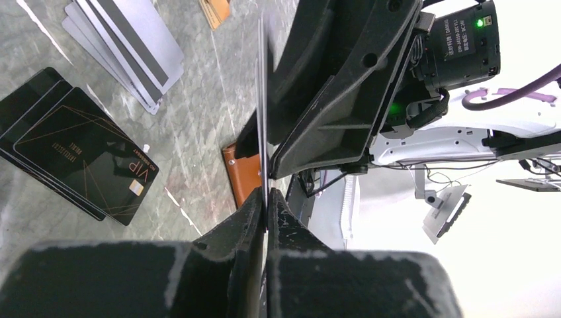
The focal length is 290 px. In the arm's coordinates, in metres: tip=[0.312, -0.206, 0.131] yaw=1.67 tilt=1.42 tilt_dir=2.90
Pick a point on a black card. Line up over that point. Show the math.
Black card: pixel (43, 84)
Where the gripper would land: (112, 205)
Offset right in the image: about -0.058 m
Offset up in the image: about 0.061 m
Image right, in the arm's axes = (cos(yaw), sin(yaw)) = (cos(1.67), sin(1.67)) = (-0.099, 0.995)
Image up, in the arm's axes = (-sin(yaw), cos(yaw)) = (-0.995, -0.099)
Move = offset right * image right + offset up * image up = -0.058 * (-0.099, 0.995) + 0.061 * (-0.995, -0.099) = (-0.055, -0.064) m
New position = tip + move = (0.312, -0.206) + (-0.055, -0.064) = (0.257, -0.270) m
Distance to move = sqrt((-0.055)^2 + (-0.064)^2) = 0.084 m
Already lined up (within 0.02 m)? 0.084 >= 0.02, so no
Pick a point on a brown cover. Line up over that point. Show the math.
Brown cover: pixel (242, 167)
Where the gripper would land: (112, 205)
Offset right in the image: about 0.153 m
Offset up in the image: about 0.068 m
Image right, in the arm's axes = (cos(yaw), sin(yaw)) = (cos(1.67), sin(1.67)) = (-0.099, 0.995)
Image up, in the arm's axes = (-sin(yaw), cos(yaw)) = (-0.995, -0.099)
Move = offset right * image right + offset up * image up = 0.153 * (-0.099, 0.995) + 0.068 * (-0.995, -0.099) = (-0.083, 0.146) m
New position = tip + move = (0.312, -0.206) + (-0.083, 0.146) = (0.229, -0.060) m
Distance to move = sqrt((-0.083)^2 + 0.146^2) = 0.168 m
Already lined up (within 0.02 m)? 0.168 >= 0.02, so no
